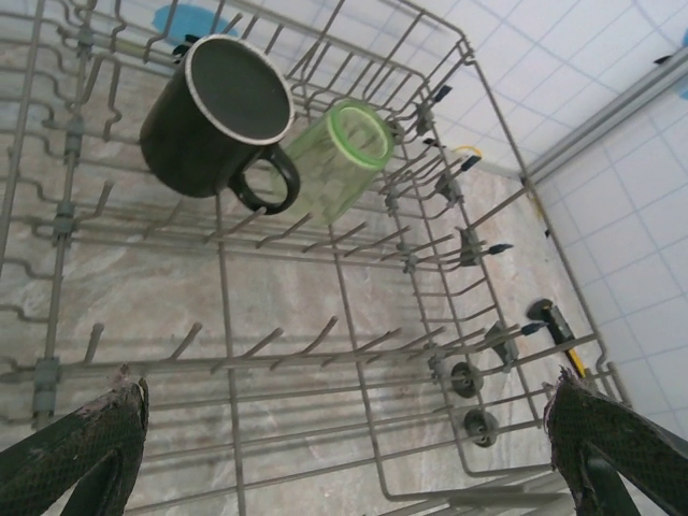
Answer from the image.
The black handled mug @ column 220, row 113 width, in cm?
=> 9.8 centimetres
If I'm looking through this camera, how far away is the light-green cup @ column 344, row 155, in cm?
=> 32.8 centimetres
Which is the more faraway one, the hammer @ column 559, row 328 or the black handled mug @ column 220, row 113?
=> the hammer
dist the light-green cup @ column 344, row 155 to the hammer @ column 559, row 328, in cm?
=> 41.9 centimetres
